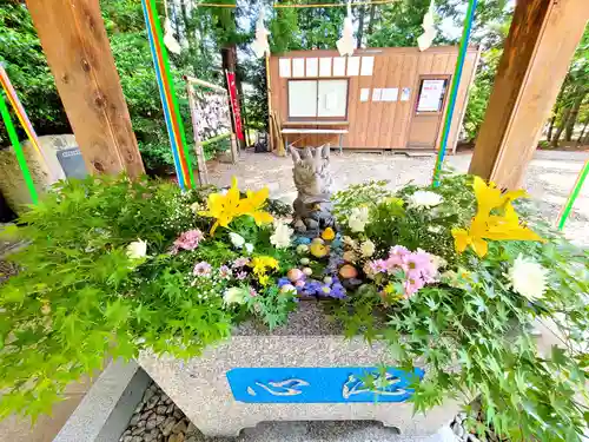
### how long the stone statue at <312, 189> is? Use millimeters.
My estimate is 446 millimeters.

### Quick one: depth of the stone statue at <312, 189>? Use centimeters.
It's 157.6 centimeters away.

